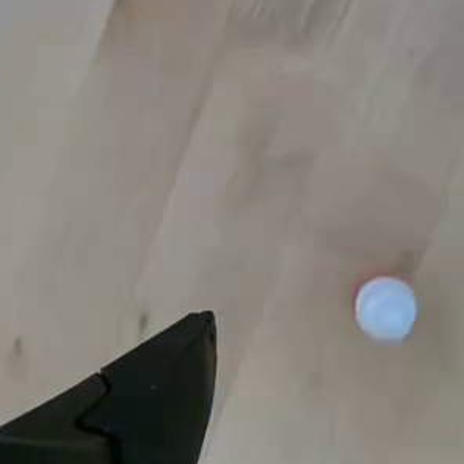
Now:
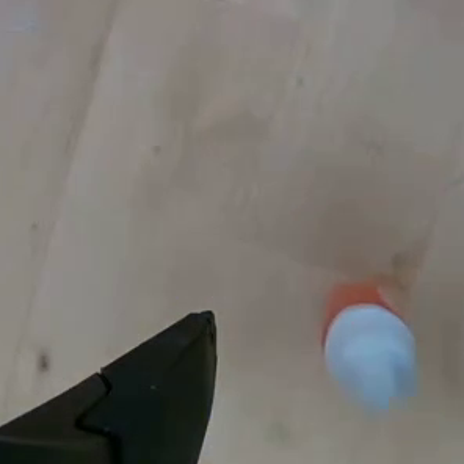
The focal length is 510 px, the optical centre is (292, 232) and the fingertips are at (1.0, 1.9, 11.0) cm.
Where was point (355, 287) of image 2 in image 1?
[374, 274]
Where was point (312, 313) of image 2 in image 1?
[342, 293]
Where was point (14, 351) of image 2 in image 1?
[122, 313]
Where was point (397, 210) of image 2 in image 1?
[406, 221]
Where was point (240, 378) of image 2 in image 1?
[286, 340]
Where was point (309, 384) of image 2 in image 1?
[337, 345]
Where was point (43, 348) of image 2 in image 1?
[143, 313]
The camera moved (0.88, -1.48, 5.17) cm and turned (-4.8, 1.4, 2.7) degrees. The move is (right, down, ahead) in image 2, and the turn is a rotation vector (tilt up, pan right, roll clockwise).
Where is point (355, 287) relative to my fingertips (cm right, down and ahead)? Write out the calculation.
In image 1: (374, 274)
Lens distortion: small
Without the rotation = (374, 274) rotated by (4.8, -1.4, -2.7) degrees = (362, 228)
Shift in y = 228 - 287 = -59 px
Pixels from centre = 228 - 232 = -4 px
Depth = (focal length × move down - pixels from centre × move ahead) / shift = (510 × (-1.48) - (-4) × 5.17) / (-59) = (-754.8 - (-20.68)) / (-59) = -734.12 / (-59) = 12.4 cm
Right of the camera = (x - centre x) × depth / focal length = (355 - 292) × 12.4 / 510 = 1.5 cm
Down from the camera = (y - centre y) × depth / focal length = (287 - 232) × 12.4 / 510 = 1.3 cm
From the fingertips = (right, down, depth) - fingertips = (1.5, 1.3, 12.4) - (1.0, 1.9, 11.0) = (0.5, -0.6, 1.4) cm
If I closed now, would that point be between the fingertips? no
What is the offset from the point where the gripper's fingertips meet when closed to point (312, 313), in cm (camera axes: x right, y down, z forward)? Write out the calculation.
In image 1: (342, 293)
Lens distortion: small
Without the rotation = (342, 293) rotated by (4.8, -1.4, -2.7) degrees = (331, 248)
Shift in y = 248 - 313 = -65 px
Pixels from centre = 248 - 232 = 16 px
Depth = (focal length × move down - pixels from centre × move ahead) / shift = (510 × (-1.48) - 16 × 5.17) / (-65) = (-754.8 - 82.72) / (-65) = -837.52 / (-65) = 12.9 cm
Right of the camera = (x - centre x) × depth / focal length = (312 - 292) × 12.9 / 510 = 0.5 cm
Down from the camera = (y - centre y) × depth / focal length = (313 - 232) × 12.9 / 510 = 2.0 cm
From the fingertips = (right, down, depth) - fingertips = (0.5, 2.0, 12.9) - (1.0, 1.9, 11.0) = (-0.5, 0.1, 1.9) cm
If I closed now, would that point be between the fingertips? no
